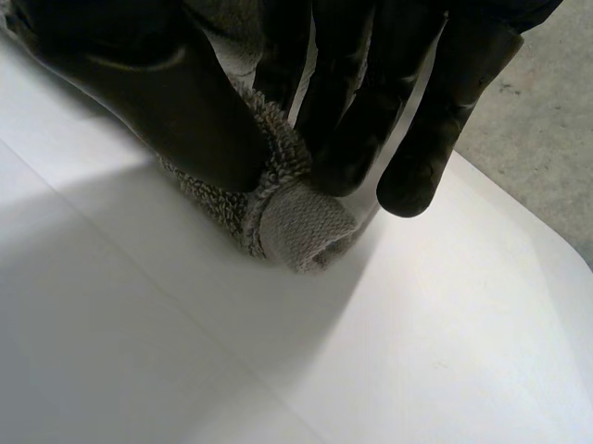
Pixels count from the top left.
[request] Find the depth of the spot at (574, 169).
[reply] 50.6 cm
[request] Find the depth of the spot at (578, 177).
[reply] 50.7 cm
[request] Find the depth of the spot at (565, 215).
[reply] 53.0 cm
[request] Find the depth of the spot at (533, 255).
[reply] 36.3 cm
